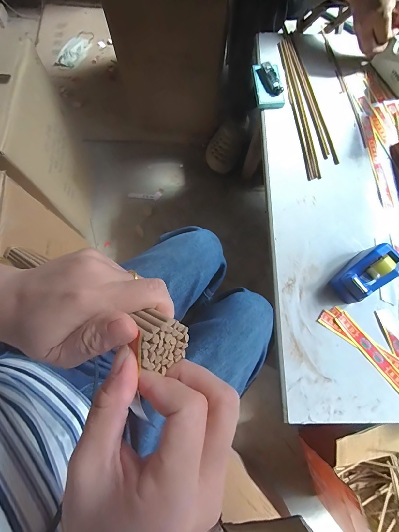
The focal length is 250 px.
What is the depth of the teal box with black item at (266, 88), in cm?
52.1
